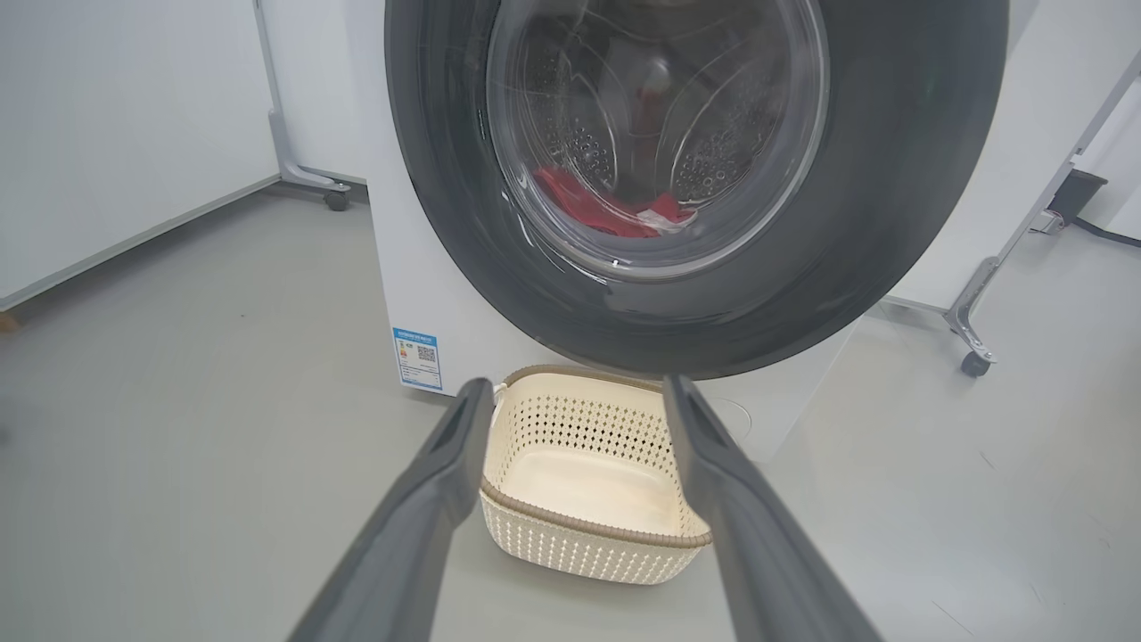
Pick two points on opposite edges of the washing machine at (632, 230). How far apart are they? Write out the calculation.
Physical size ≈ 55.4 cm
Edges: (374, 230), (938, 230)
Apparent size = 938 - 374 = 564 px
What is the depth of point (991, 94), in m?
0.286
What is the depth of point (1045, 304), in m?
1.377
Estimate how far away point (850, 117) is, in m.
0.349
